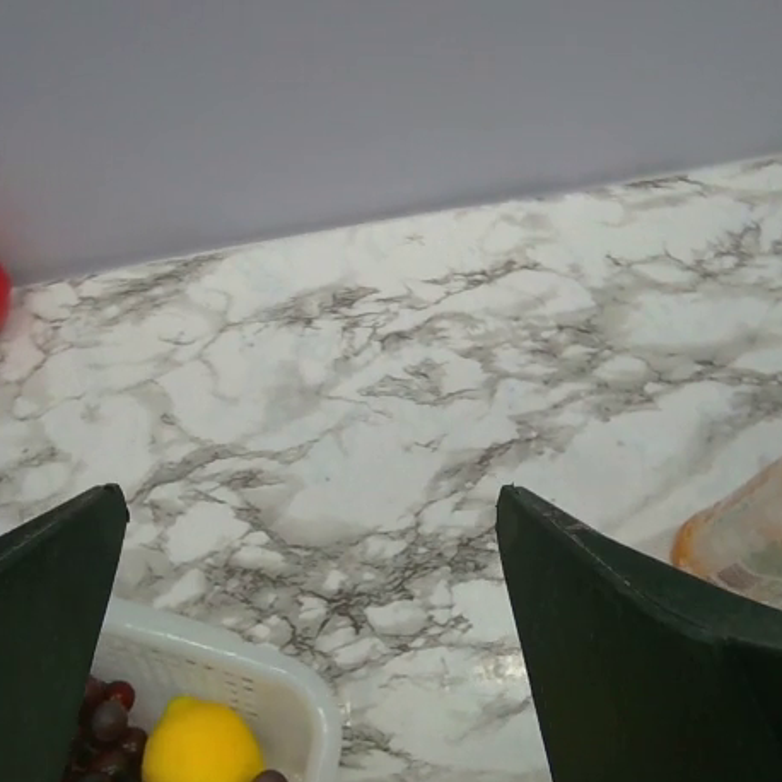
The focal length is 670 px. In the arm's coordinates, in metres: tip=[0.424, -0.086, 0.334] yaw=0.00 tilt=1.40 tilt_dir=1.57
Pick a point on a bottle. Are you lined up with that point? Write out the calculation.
Bottle: at (772, 542)
Spot straight below the gripper: (325, 696)
Error right in the image ≈ 0.240 m
Error up in the image ≈ 0.060 m
Image right, in the arm's axes = (cos(yaw), sin(yaw)) = (cos(0.00), sin(0.00)) = (1.000, 0.000)
Image up, in the arm's axes = (-sin(yaw), cos(yaw)) = (0.000, 1.000)
Move = error right × image right + error up × image up = 0.240 × (1.000, 0.000) + 0.060 × (0.000, 1.000) = (0.240, 0.060) m
New position = tip + move = (0.424, -0.086) + (0.240, 0.060) = (0.664, -0.026) m
Length of the move = √(0.240² + 0.060²) = 0.247 m
Lined up (within 0.02 m)? 0.247 ≥ 0.02, so no
